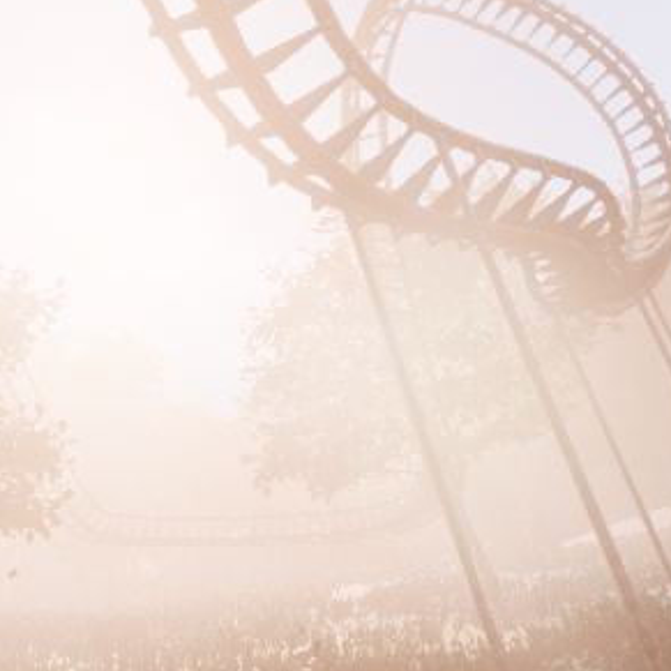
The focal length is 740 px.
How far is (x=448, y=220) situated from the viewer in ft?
40.3

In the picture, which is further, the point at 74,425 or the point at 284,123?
the point at 74,425

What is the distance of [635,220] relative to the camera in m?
28.8

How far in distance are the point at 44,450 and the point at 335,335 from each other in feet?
42.3

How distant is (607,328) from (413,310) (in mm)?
56298

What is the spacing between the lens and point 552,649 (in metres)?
20.3

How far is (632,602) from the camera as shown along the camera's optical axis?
9.05 m

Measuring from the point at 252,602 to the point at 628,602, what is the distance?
44.1 m

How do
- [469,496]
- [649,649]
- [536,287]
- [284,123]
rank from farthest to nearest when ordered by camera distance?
[469,496], [536,287], [284,123], [649,649]

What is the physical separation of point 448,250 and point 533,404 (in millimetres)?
8363

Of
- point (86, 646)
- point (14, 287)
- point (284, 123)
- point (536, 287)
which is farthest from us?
point (86, 646)

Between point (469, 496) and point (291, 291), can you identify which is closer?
point (291, 291)

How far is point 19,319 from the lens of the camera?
2699 cm

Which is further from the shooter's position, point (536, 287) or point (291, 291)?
point (291, 291)

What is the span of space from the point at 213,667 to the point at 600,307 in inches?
692

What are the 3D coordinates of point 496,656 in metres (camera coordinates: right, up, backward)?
(2.13, -4.29, -10.25)

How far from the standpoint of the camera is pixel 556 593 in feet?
125

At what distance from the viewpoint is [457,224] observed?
1241cm

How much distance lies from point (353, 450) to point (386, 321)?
2090cm

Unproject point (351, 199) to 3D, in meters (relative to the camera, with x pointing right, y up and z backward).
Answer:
(0.22, 2.18, -11.68)

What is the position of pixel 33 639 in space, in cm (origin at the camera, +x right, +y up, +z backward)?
(-1486, -1481, -3582)

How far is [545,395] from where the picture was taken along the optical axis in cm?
996

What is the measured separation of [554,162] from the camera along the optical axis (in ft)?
44.0
